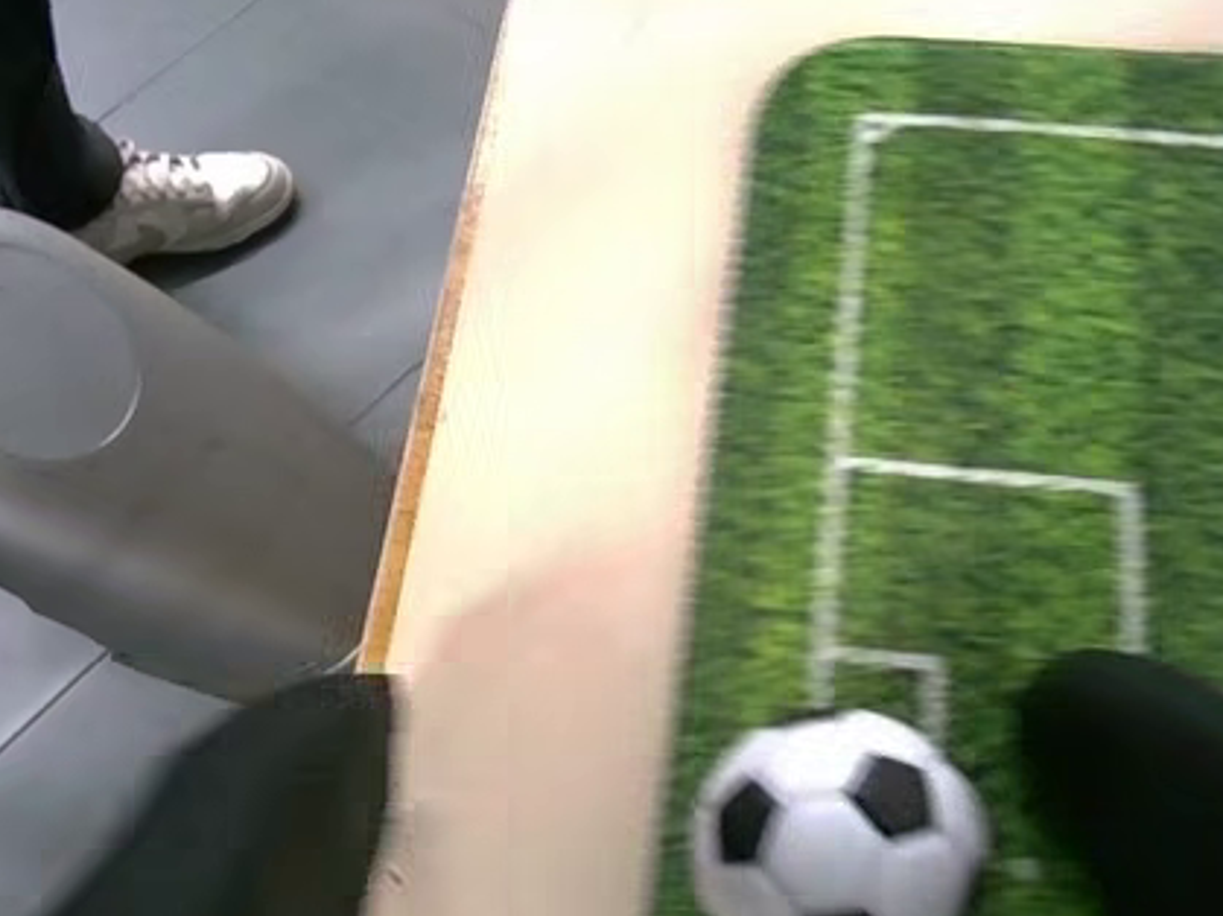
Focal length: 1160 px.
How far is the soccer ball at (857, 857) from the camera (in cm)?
9.5
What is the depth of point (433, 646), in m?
0.12
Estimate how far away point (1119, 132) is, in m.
0.14
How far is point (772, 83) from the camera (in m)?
0.15
